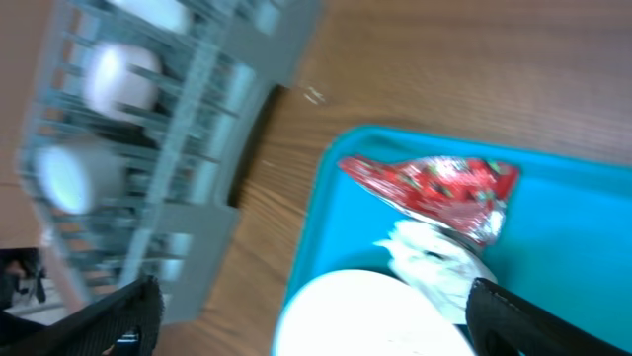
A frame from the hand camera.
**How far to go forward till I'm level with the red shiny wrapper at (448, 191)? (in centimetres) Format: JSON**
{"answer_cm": 14}

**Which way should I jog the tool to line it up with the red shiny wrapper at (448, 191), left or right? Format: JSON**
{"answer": "right"}

